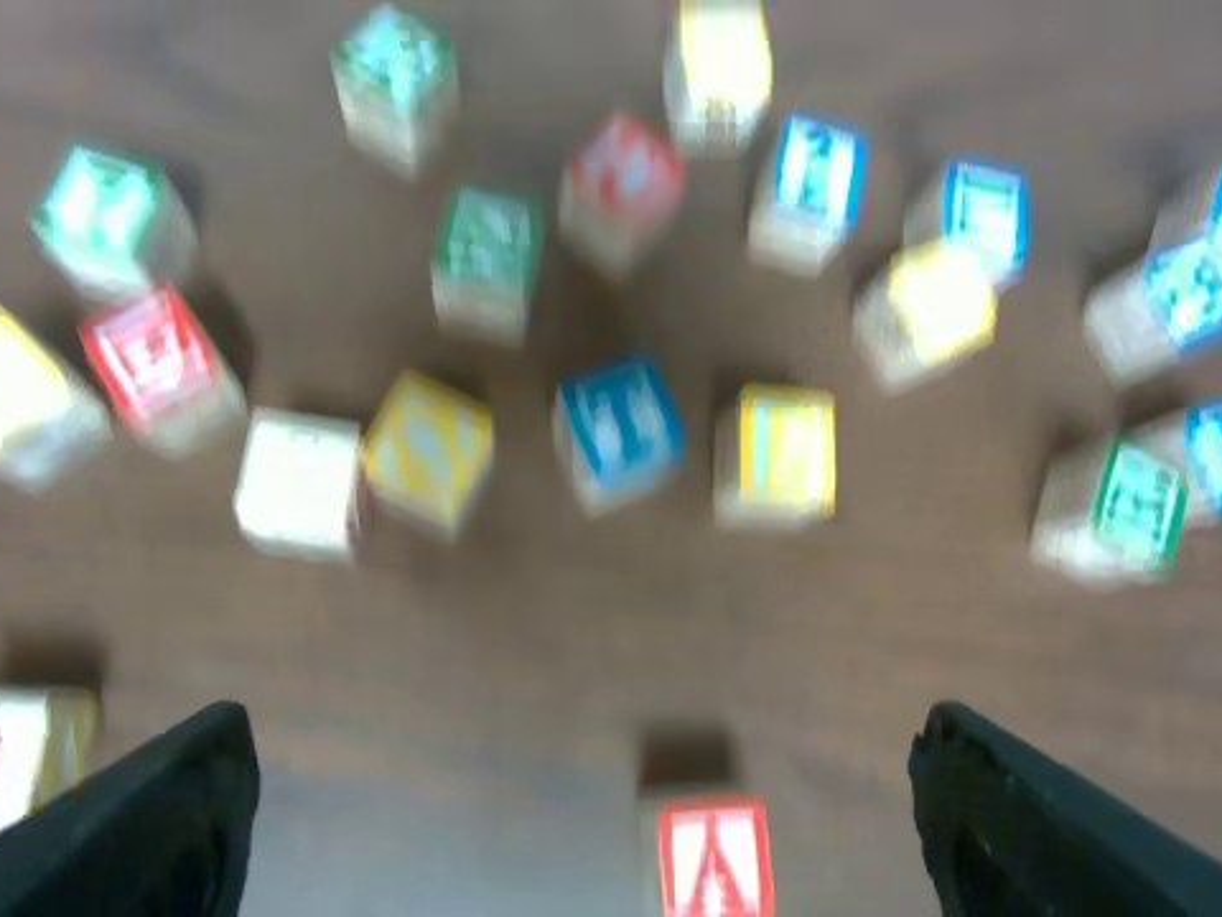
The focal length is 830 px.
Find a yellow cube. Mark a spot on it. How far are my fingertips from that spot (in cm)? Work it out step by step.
Where the fingertips would meet: pixel (570, 752), depth ~ 9.5 cm
Yellow cube: pixel (428, 444), depth ~ 23.6 cm
Forward = object depth - fingertip depth = 23.6 - 9.5 = 14.1 cm
Right of the fingertips ~ -4.2 cm
Down from the fingertips ~ -3.8 cm
Total distance = sqrt(forward**2 + right**2 + down**2) = sqrt(14.1**2 + (-4.2)**2 + (-3.8)**2) = 15.2 cm
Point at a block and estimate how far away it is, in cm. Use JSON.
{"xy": [21, 416], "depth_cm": 22.3}
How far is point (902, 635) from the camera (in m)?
0.272
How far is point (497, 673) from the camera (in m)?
0.252
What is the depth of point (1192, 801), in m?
0.270
